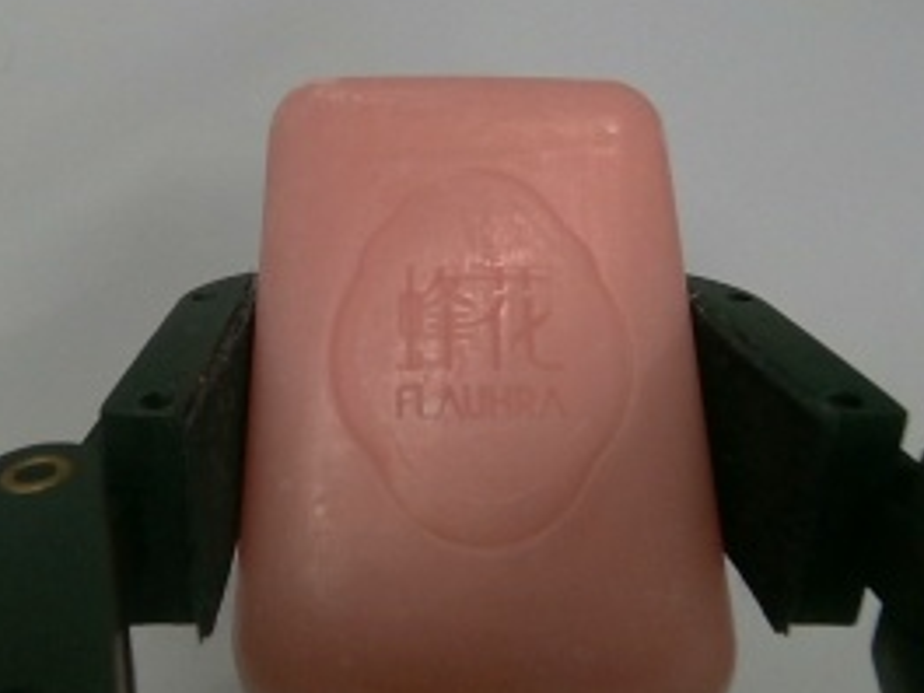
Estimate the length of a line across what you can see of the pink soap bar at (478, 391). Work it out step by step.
Actual size ≈ 4.9 cm
Endpoints: (253, 389), (697, 394)
Apparent size = √((697 − 253)² + (394 − 389)²) = 444 px
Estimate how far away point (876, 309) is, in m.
0.174
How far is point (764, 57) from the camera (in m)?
0.202
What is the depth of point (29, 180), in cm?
17.5
